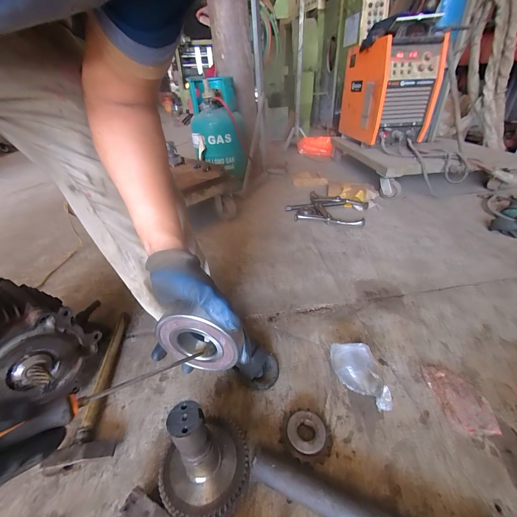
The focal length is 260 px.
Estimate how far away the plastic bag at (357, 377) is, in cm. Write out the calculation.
Edge pixels: (341, 343), (383, 411)
Actual size: about 18.2 cm
Size in pixels = sqrt((383 - 341)^2 + (411 - 343)^2) = 80 px
Distance = focal length * actual size / size in pixels = 260 * 18.2 / 80 = 59.1 cm
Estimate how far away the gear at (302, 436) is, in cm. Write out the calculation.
Edge pixels: (306, 409), (306, 462)
Actual size: about 10.3 cm
Size in pixels = 462 - 409 = 53 px
Distance = focal length * actual size / size in pixels = 260 * 10.3 / 53 = 50.5 cm
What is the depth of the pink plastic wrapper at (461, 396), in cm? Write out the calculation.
Edge pixels: (422, 366), (501, 434)
Actual size: about 22.3 cm
Size in pixels = sqrt((501 - 422)^2 + (434 - 366)^2) = 104 px
Distance = focal length * actual size / size in pixels = 260 * 22.3 / 104 = 55.8 cm
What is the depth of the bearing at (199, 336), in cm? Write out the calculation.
Edge pixels: (158, 320), (238, 362)
Actual size: about 11.1 cm
Size in pixels = sqrt((238 - 158)^2 + (362 - 320)^2) = 90 px
Distance = focal length * actual size / size in pixels = 260 * 11.1 / 90 = 32.1 cm
